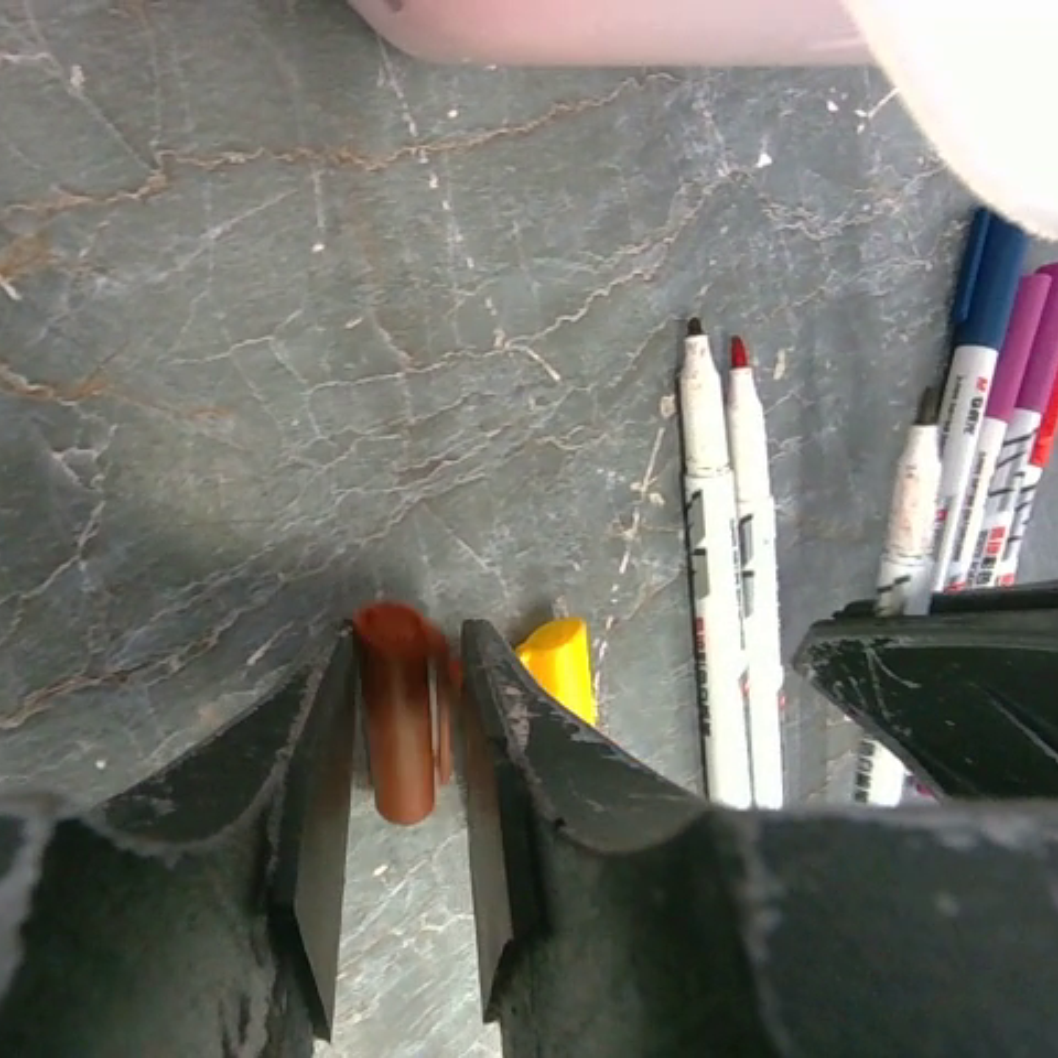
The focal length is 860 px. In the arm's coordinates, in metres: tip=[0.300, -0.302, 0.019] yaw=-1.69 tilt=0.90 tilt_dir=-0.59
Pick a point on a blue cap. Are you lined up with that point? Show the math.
Blue cap: at (995, 252)
Going straight down, the gripper lands at: (405, 638)
Offset right in the picture ≈ 0.174 m
Offset up in the picture ≈ 0.082 m
Picture right, in the arm's axes = (cos(yaw), sin(yaw)) = (cos(-1.69), sin(-1.69)) = (-0.119, -0.993)
Picture up, in the arm's axes = (-sin(yaw), cos(yaw)) = (0.993, -0.119)
Move = offset right · picture right + offset up · picture up = 0.174 · (-0.119, -0.993) + 0.082 · (0.993, -0.119) = (0.061, -0.183) m
New position = tip + move = (0.300, -0.302) + (0.061, -0.183) = (0.361, -0.485) m
Distance to move = √(0.061² + (-0.183)²) = 0.193 m
Lined up (within 0.02 m)? 0.193 ≥ 0.02, so no
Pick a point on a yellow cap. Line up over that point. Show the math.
Yellow cap: at (554, 655)
Going straight down, the gripper lands at: (405, 638)
Offset right in the picture ≈ 0.031 m
Offset up in the picture ≈ -0.006 m
Picture right, in the arm's axes = (cos(yaw), sin(yaw)) = (cos(-1.69), sin(-1.69)) = (-0.119, -0.993)
Picture up, in the arm's axes = (-sin(yaw), cos(yaw)) = (0.993, -0.119)
Move = offset right · picture right + offset up · picture up = 0.031 · (-0.119, -0.993) + (-0.006) · (0.993, -0.119) = (-0.010, -0.030) m
New position = tip + move = (0.300, -0.302) + (-0.010, -0.030) = (0.290, -0.332) m
Distance to move = √((-0.010)² + (-0.030)²) = 0.032 m
Already lined up (within 0.02 m)? 0.032 ≥ 0.02, so no
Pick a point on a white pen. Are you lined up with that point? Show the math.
White pen: at (902, 583)
Going straight down, the gripper lands at: (405, 638)
Offset right in the picture ≈ 0.107 m
Offset up in the picture ≈ 0.004 m
Picture right, in the arm's axes = (cos(yaw), sin(yaw)) = (cos(-1.69), sin(-1.69)) = (-0.119, -0.993)
Picture up, in the arm's axes = (-sin(yaw), cos(yaw)) = (0.993, -0.119)
Move = offset right · picture right + offset up · picture up = 0.107 · (-0.119, -0.993) + 0.004 · (0.993, -0.119) = (-0.009, -0.107) m
New position = tip + move = (0.300, -0.302) + (-0.009, -0.107) = (0.291, -0.409) m
Distance to move = √((-0.009)² + (-0.107)²) = 0.107 m
Lined up (within 0.02 m)? 0.107 ≥ 0.02, so no
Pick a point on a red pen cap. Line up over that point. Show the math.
Red pen cap: at (1039, 457)
Going straight down, the gripper lands at: (405, 638)
Offset right in the picture ≈ 0.202 m
Offset up in the picture ≈ 0.028 m
Picture right, in the arm's axes = (cos(yaw), sin(yaw)) = (cos(-1.69), sin(-1.69)) = (-0.119, -0.993)
Picture up, in the arm's axes = (-sin(yaw), cos(yaw)) = (0.993, -0.119)
Move = offset right · picture right + offset up · picture up = 0.202 · (-0.119, -0.993) + 0.028 · (0.993, -0.119) = (0.004, -0.204) m
New position = tip + move = (0.300, -0.302) + (0.004, -0.204) = (0.304, -0.506) m
Distance to move = √(0.004² + (-0.204)²) = 0.204 m
Already lined up (within 0.02 m)? 0.204 ≥ 0.02, so no
